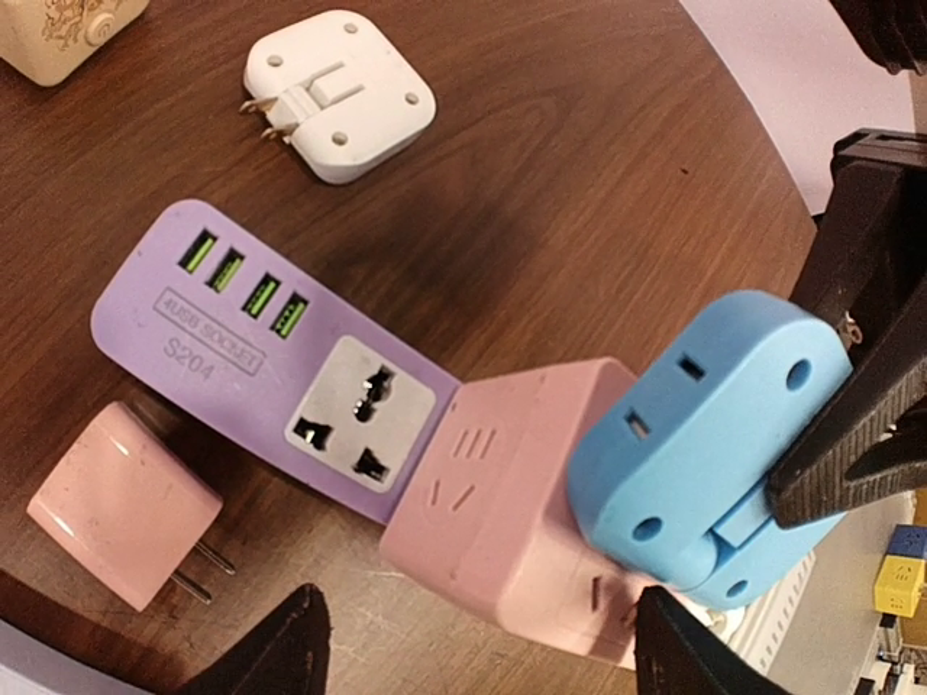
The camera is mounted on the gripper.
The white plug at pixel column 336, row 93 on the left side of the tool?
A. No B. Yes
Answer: B
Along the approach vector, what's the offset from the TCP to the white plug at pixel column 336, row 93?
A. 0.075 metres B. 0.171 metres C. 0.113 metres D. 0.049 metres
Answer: C
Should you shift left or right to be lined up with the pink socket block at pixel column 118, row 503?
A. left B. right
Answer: A
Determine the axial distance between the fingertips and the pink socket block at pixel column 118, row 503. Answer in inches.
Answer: 0.4 inches
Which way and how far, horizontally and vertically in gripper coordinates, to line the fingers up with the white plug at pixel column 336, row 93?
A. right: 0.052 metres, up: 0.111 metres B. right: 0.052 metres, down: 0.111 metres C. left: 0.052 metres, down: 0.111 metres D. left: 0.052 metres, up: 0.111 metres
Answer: D
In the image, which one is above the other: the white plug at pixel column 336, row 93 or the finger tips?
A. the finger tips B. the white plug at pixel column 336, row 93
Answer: B
